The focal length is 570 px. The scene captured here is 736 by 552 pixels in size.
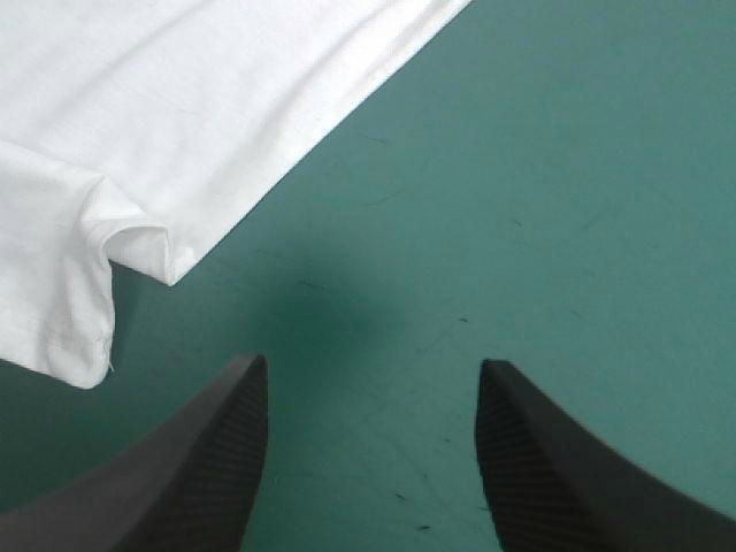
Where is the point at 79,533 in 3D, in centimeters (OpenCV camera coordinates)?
(-3.0, 3.0, 6.1)

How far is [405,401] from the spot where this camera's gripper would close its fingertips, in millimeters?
165

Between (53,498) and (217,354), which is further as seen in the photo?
(217,354)

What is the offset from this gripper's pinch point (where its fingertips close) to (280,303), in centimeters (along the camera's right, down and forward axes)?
(-4.3, -0.6, 15.3)

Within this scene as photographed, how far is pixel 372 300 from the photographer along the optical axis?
0.918ft

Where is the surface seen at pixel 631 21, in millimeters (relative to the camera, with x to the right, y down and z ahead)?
(137, -118, 297)

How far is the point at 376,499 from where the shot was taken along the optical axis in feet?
0.910

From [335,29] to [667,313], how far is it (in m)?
0.221

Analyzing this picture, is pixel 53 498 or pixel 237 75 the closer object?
pixel 53 498

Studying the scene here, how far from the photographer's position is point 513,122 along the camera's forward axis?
0.950ft

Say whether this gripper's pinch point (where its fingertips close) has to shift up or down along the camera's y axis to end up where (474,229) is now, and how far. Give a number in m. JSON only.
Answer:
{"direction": "up", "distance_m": 0.042}

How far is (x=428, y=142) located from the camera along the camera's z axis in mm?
285

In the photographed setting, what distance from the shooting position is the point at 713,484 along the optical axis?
0.967ft

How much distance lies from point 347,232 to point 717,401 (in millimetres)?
210

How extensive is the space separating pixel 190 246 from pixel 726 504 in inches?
11.88

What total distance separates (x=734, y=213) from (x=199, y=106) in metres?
0.278

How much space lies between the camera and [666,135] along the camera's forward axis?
297 millimetres

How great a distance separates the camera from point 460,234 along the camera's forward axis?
0.285m

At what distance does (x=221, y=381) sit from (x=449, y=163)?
20.5 cm

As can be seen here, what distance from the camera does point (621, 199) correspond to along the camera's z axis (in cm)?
29.4

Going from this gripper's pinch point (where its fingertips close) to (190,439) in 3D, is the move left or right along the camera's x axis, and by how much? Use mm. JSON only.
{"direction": "left", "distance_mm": 27}

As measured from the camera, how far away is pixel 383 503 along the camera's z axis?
0.911ft

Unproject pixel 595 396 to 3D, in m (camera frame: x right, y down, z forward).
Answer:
(0.116, 0.074, 0.290)

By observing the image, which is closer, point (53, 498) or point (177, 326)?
point (53, 498)

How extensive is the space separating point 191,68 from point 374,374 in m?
0.172
